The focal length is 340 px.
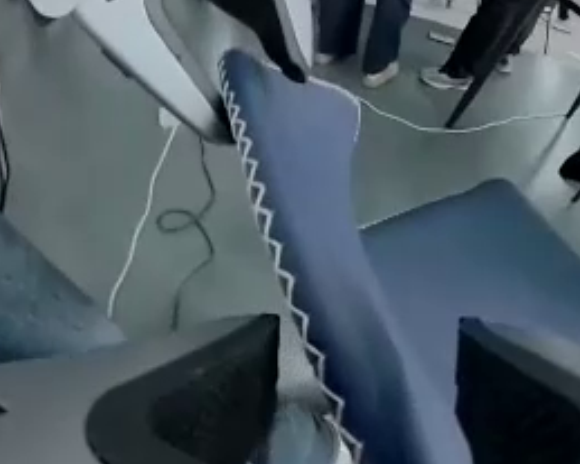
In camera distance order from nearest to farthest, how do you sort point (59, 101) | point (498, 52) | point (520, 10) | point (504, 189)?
point (504, 189) → point (520, 10) → point (498, 52) → point (59, 101)

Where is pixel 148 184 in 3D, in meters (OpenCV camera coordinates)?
(-0.522, -0.158, 1.248)

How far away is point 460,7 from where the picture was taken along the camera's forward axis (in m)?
2.133

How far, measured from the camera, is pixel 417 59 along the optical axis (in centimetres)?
157.1

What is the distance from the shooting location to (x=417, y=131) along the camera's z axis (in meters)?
1.314

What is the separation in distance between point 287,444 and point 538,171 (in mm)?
1332

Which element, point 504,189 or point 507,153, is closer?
point 504,189

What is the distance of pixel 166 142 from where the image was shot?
4.413 ft

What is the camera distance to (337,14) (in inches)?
51.07

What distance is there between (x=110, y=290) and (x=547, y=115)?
202.8cm

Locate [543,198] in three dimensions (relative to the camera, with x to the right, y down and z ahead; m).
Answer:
(0.982, -0.094, 1.089)

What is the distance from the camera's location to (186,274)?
108.1 cm

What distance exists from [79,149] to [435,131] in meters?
1.526

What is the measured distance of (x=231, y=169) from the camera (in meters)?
1.266

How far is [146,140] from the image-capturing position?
1.358 metres

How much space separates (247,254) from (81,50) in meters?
1.694

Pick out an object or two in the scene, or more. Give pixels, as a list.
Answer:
- backrest (354, 261)

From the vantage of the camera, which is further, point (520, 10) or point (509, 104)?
point (509, 104)
